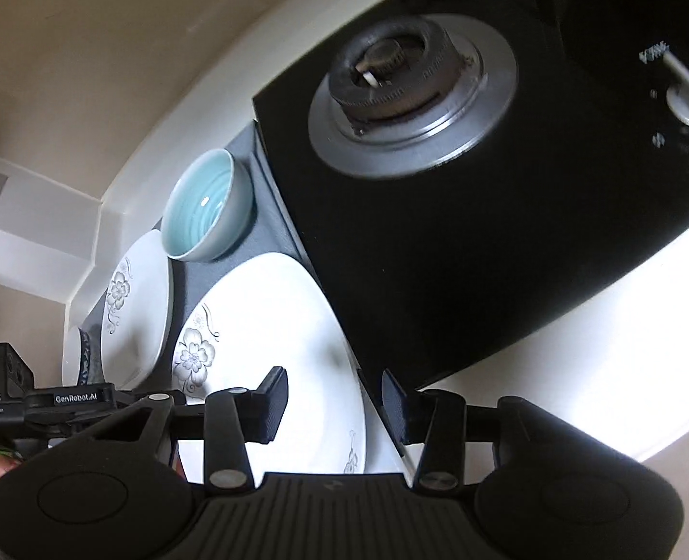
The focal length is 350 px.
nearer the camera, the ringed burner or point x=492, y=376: Point x=492, y=376.
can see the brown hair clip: No.
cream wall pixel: x=82, y=64
